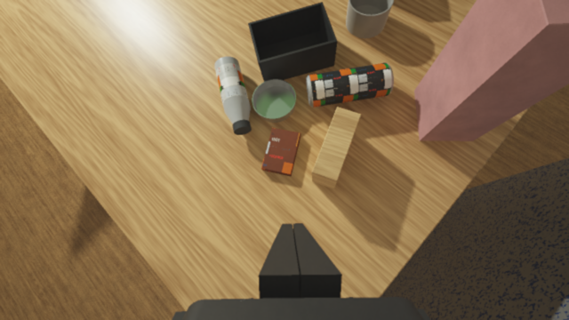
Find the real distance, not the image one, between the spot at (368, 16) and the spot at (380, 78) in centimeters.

12.0

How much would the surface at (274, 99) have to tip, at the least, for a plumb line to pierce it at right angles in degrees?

0

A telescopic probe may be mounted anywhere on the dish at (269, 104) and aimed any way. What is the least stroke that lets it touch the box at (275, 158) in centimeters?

1.3

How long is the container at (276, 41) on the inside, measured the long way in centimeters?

12.5

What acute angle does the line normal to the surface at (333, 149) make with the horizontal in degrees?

90

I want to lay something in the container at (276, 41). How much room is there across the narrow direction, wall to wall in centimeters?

7.7

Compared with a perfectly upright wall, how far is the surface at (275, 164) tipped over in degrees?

90

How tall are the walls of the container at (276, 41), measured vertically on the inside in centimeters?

6.0

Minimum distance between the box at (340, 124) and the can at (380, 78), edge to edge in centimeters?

2.7

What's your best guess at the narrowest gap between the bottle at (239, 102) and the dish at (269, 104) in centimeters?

0.5

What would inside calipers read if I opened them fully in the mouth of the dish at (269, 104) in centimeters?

7.4

